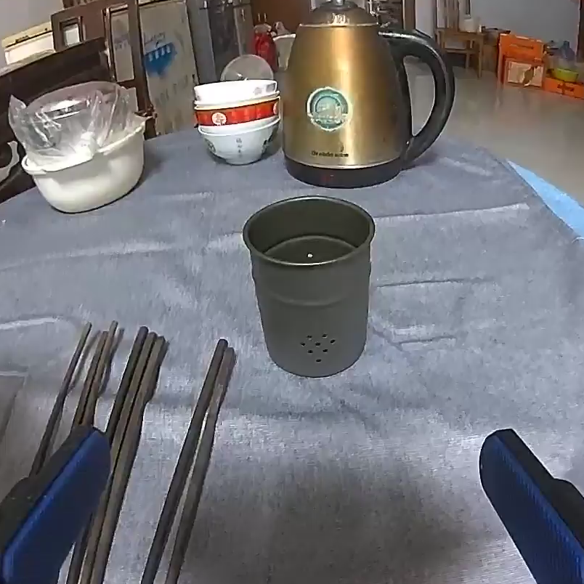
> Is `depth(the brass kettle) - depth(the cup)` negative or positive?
positive
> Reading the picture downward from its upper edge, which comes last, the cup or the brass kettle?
the cup
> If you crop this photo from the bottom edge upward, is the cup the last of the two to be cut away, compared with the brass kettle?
no
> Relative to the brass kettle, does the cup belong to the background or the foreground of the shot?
the foreground
